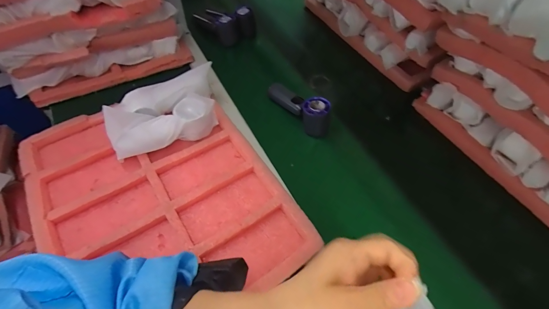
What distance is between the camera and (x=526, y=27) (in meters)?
0.377

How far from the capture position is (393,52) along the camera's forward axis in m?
0.633

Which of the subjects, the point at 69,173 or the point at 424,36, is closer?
the point at 69,173

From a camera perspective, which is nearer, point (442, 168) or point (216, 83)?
point (216, 83)

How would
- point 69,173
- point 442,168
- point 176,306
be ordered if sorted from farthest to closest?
point 442,168 → point 69,173 → point 176,306

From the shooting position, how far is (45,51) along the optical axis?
0.546 meters

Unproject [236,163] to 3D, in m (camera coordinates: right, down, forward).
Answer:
(-0.069, 0.016, 0.500)

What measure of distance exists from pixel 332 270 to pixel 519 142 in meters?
0.469

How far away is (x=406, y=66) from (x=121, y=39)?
0.638 metres

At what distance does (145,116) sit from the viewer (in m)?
0.485

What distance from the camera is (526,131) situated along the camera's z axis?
470mm

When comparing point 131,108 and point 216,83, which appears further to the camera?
point 216,83

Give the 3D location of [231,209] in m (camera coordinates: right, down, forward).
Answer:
(-0.069, 0.087, 0.439)

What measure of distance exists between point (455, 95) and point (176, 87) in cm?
53.8

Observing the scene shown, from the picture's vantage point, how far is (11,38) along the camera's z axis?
0.503 metres

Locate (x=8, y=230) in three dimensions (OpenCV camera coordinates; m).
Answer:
(-0.608, 0.174, 0.635)

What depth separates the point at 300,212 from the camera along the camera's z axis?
16.82 inches

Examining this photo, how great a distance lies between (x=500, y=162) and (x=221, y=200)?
0.485 m

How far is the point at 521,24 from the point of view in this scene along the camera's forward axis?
0.385 metres

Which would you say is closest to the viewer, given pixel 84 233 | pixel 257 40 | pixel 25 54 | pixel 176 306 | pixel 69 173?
pixel 176 306

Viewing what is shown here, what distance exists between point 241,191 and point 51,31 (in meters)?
0.474

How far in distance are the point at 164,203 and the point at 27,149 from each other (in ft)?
0.875

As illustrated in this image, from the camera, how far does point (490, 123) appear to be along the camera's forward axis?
20.37 inches
